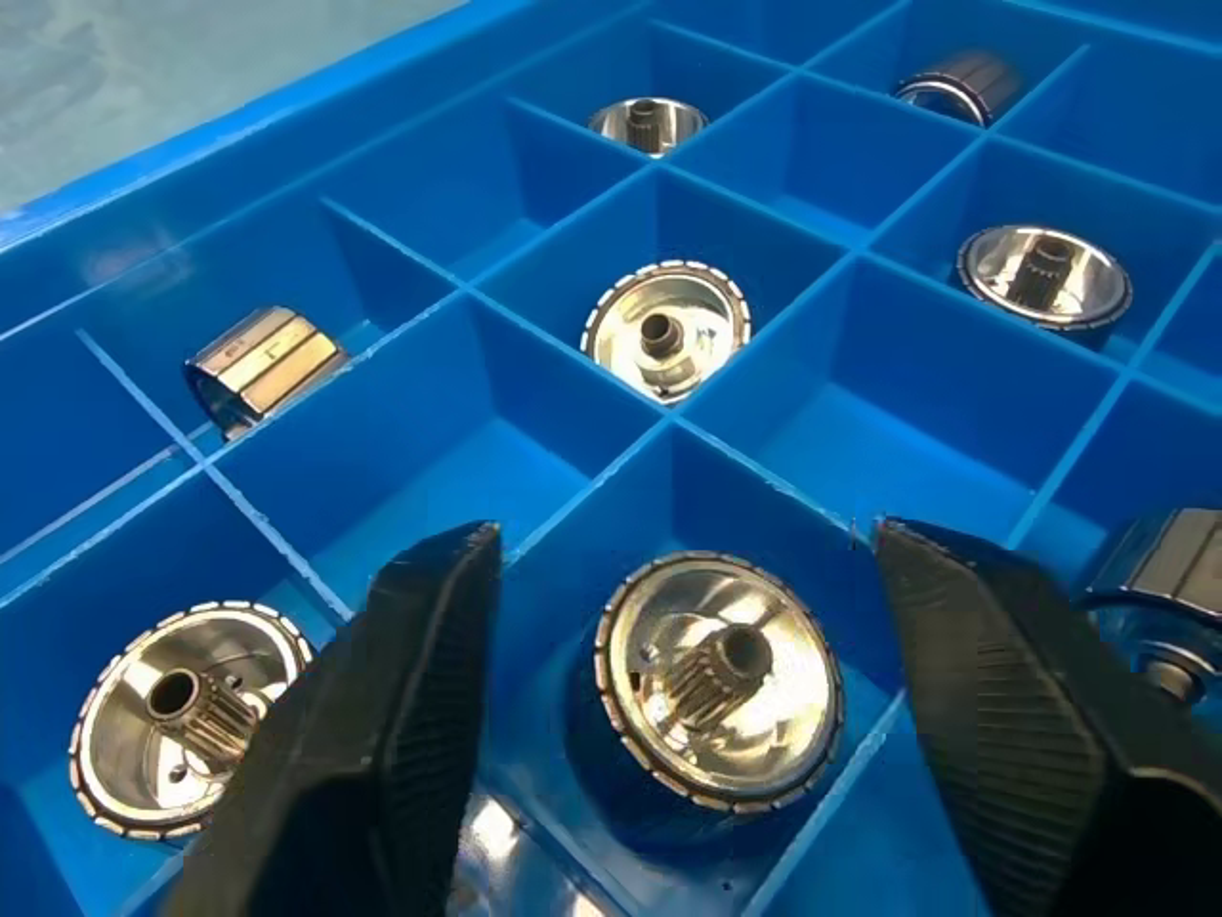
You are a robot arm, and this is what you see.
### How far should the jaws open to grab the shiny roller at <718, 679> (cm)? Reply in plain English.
From the image, the width of the shiny roller at <718, 679> is estimated at 4.2 centimetres.

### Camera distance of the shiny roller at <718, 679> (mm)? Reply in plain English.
The estimated depth of the shiny roller at <718, 679> from the camera is 101 millimetres.

